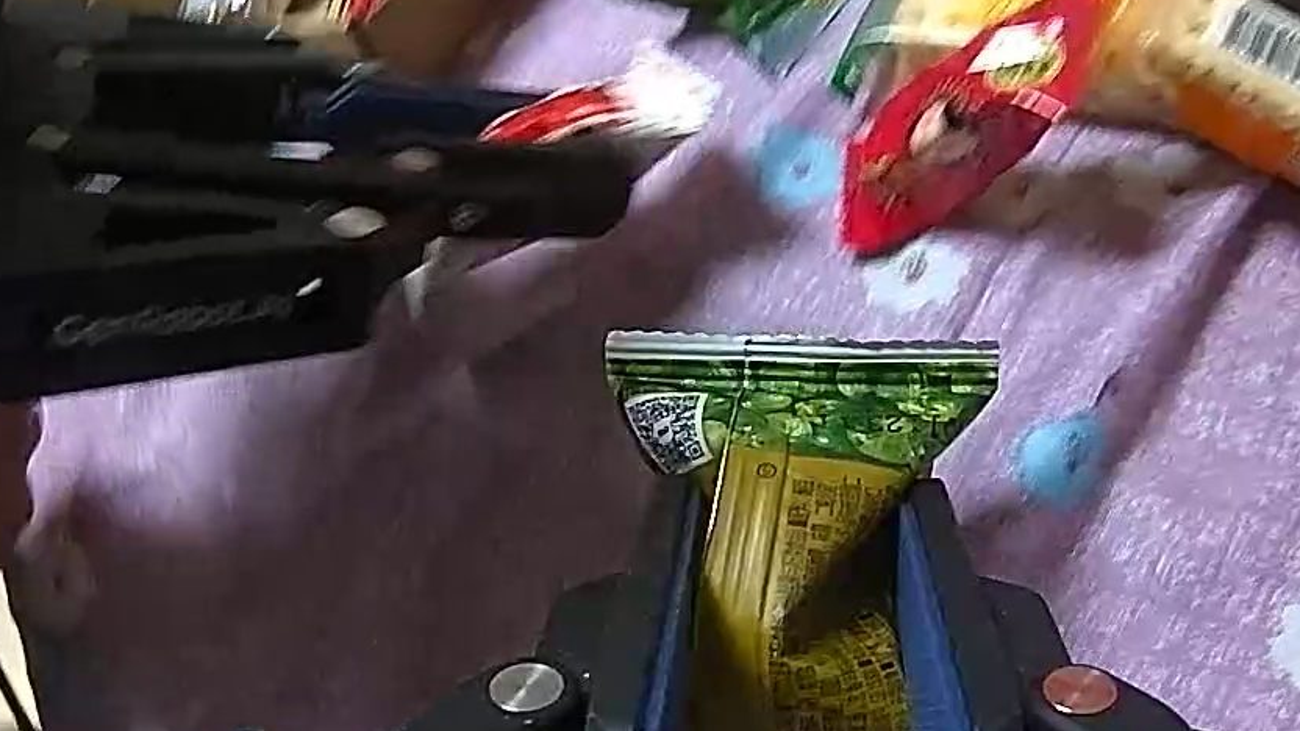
Edge to edge, how wide is the red packet near 988,102 (mm)? Roughly is fine. Answer in JSON.

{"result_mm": 24}

At what distance from the camera does the red packet near 988,102 appear (mm)? Roughly is fine. Answer in JSON.

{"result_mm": 165}

